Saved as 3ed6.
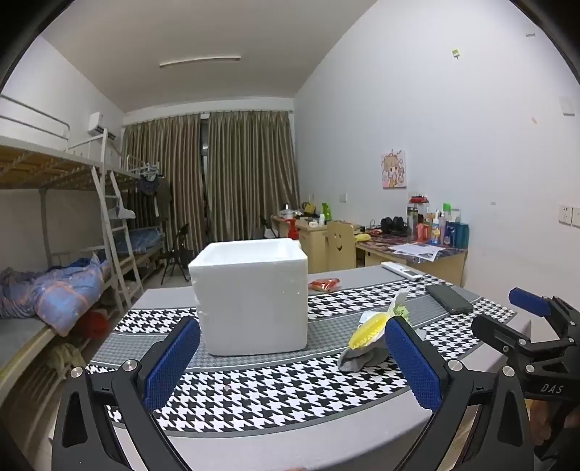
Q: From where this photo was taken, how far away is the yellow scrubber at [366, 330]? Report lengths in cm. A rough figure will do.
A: 27cm
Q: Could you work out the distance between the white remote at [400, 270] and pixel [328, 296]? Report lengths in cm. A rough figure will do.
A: 29cm
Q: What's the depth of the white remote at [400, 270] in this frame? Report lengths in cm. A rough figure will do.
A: 68cm
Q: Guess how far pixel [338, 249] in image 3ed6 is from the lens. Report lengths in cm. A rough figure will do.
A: 147cm
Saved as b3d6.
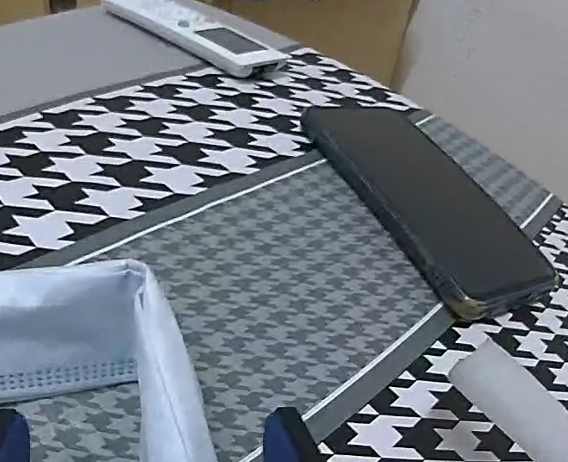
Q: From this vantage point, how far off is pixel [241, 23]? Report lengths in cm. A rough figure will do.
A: 46cm
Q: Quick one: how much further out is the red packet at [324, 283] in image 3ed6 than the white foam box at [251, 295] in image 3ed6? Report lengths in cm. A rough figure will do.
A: 28cm
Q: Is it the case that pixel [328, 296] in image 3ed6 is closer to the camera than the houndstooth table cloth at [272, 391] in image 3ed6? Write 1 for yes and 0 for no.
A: 0
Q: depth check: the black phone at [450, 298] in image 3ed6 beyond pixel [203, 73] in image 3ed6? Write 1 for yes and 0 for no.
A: 0
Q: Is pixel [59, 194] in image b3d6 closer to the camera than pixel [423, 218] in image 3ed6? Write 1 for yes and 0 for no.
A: 1
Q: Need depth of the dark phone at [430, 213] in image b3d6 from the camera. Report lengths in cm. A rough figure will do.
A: 26cm
